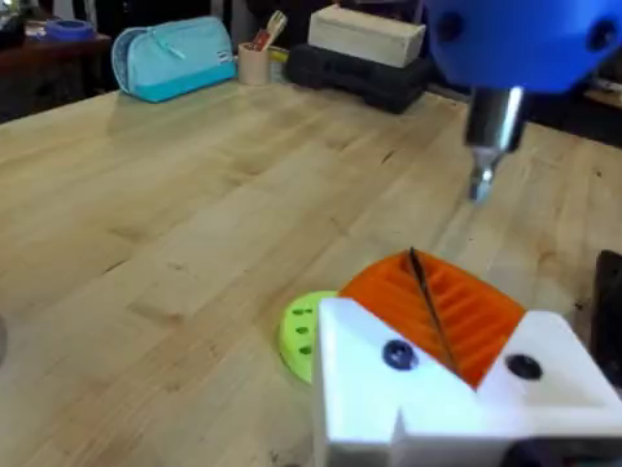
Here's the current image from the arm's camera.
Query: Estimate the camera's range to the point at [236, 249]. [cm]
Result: The distance between the camera and the point at [236, 249] comes out to 45.8 centimetres.
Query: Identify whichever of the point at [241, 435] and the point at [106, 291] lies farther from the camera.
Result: Of the point at [241, 435] and the point at [106, 291], the one sitting further away is the point at [106, 291].
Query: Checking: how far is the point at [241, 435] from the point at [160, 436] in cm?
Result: The estimated distance from the point at [160, 436] to the point at [241, 435] is 5.2 centimetres.
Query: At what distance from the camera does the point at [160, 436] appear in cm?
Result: The distance from the camera to the point at [160, 436] is 29.6 centimetres.
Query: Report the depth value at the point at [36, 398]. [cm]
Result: Seen from the camera, the point at [36, 398] lies at a depth of 30.4 centimetres.
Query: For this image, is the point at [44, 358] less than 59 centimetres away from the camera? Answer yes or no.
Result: Yes.
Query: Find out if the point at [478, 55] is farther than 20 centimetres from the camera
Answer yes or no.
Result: No.
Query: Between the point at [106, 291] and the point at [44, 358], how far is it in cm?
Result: The actual distance between the point at [44, 358] and the point at [106, 291] is close to 7.5 centimetres.
